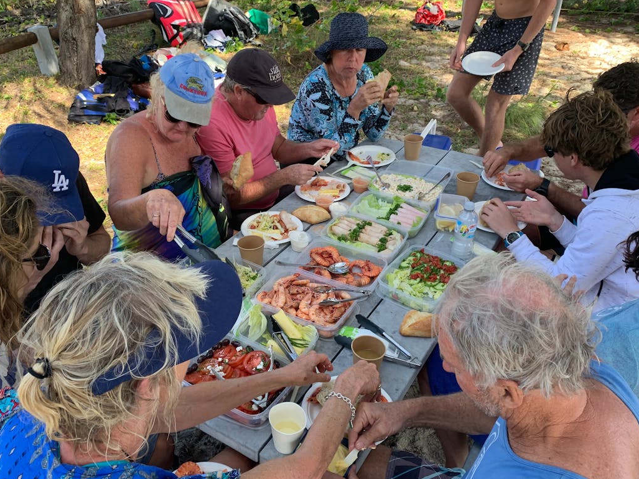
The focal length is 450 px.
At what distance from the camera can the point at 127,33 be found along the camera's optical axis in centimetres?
974

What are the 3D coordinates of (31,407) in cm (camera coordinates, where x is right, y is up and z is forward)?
(-75, -44, 116)

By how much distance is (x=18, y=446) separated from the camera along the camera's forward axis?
4.24 ft

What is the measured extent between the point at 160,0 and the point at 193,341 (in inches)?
341

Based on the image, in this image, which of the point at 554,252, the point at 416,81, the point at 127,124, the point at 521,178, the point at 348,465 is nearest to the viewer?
the point at 348,465

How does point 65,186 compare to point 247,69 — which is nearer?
point 65,186

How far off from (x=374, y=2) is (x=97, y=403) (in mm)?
13357

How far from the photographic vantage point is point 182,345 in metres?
1.28

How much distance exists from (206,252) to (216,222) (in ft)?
2.63

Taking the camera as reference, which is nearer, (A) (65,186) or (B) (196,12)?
(A) (65,186)

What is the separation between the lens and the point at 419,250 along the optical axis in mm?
2690

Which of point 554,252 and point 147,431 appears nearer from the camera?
point 147,431

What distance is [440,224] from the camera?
2.99 metres

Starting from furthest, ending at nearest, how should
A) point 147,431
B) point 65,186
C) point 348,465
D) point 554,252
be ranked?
point 554,252 > point 65,186 > point 348,465 > point 147,431

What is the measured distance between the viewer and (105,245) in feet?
9.47

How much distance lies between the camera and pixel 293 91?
25.4 feet

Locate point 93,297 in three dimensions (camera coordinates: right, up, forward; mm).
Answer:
(-615, -157, 1219)

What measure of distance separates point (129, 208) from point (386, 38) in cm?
903

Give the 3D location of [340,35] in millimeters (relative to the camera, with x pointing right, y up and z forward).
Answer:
(169, 1647, 3703)

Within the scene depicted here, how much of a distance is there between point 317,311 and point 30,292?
4.81ft

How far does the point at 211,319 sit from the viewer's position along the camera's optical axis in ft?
4.74

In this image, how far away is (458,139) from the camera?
638 cm

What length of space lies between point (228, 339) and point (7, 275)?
0.93 meters
